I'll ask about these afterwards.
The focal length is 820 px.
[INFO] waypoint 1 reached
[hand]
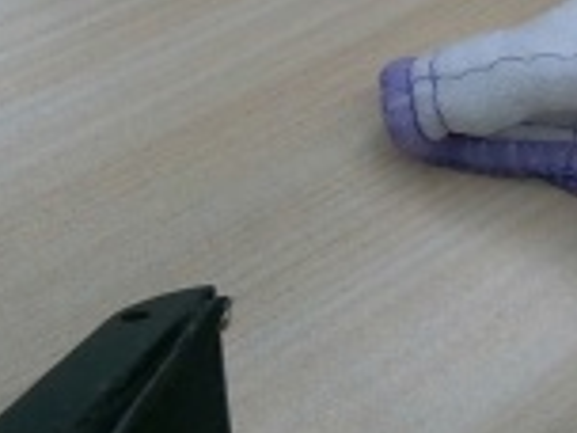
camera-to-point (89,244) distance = 0.144 m
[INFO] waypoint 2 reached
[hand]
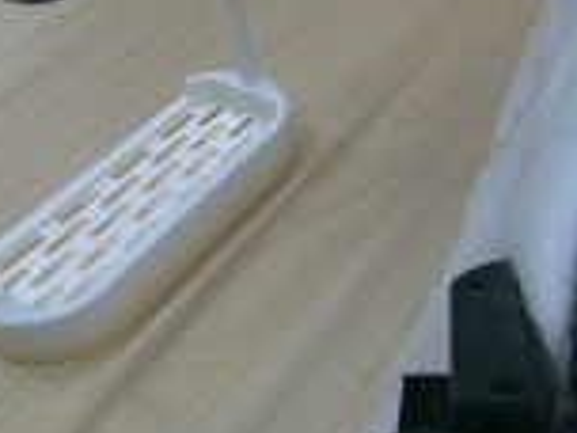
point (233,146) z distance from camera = 0.395 m
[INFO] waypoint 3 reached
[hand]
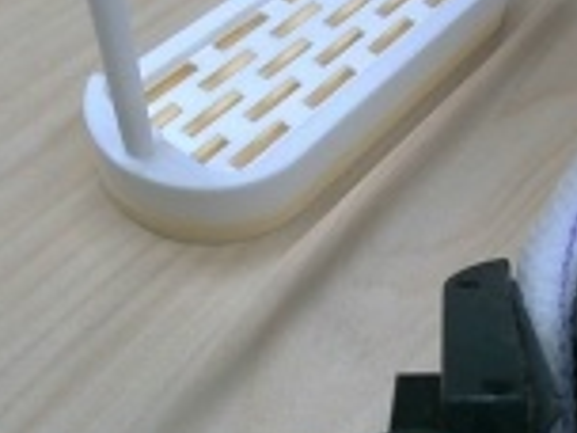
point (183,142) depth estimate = 0.244 m
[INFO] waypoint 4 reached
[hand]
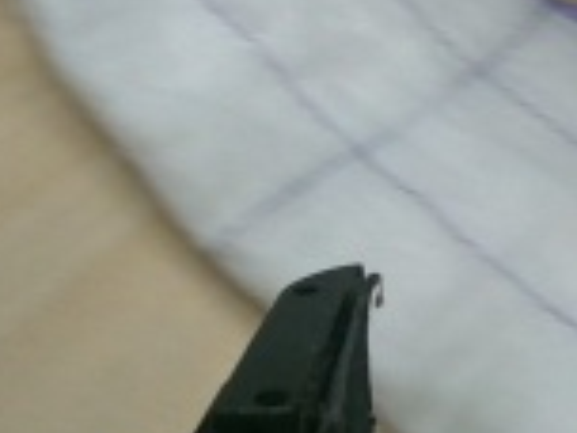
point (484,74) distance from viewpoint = 0.212 m
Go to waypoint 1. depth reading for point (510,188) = 0.148 m
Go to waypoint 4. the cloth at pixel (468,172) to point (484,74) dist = 0.033 m
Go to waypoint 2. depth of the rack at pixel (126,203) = 0.376 m
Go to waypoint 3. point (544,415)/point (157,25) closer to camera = point (544,415)
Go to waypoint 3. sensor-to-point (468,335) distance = 0.089 m
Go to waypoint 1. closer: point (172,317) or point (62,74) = point (172,317)
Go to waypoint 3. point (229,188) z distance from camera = 0.219 m
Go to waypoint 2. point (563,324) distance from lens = 0.099 m
